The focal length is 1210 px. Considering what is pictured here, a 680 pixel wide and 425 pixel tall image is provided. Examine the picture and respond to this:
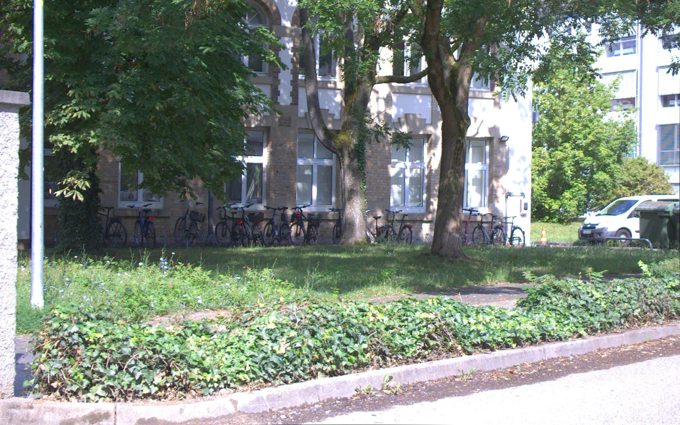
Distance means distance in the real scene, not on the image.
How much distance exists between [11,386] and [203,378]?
1161 millimetres

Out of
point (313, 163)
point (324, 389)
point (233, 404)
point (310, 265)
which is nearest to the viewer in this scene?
point (233, 404)

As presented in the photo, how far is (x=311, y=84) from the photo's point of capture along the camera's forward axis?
33.8 meters

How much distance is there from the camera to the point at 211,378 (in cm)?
761

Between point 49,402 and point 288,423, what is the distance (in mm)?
1440

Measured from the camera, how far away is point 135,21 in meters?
16.0

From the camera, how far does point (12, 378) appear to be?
7323 millimetres

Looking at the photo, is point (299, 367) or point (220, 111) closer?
point (299, 367)

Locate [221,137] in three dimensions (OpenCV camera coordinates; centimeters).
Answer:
(-193, -117, 2013)

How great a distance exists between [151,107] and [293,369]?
33.6 ft

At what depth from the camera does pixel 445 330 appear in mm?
9542

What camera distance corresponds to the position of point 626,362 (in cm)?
1069

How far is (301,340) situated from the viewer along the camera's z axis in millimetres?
8198

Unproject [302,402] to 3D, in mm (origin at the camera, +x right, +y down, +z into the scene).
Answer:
(-230, 1258, 7923)

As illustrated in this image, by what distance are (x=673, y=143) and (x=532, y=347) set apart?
56534 millimetres

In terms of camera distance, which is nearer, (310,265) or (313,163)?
(310,265)

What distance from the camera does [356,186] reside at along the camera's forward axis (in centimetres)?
2823

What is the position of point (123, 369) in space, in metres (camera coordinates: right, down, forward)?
(-1.30, 0.97, 7.36)

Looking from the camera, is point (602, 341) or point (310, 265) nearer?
point (602, 341)

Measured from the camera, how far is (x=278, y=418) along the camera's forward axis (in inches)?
296

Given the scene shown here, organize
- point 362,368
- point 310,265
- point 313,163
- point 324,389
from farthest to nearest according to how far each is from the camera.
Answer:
point 313,163 > point 310,265 > point 362,368 > point 324,389

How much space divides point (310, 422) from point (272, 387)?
424mm

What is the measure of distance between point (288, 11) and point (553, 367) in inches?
962
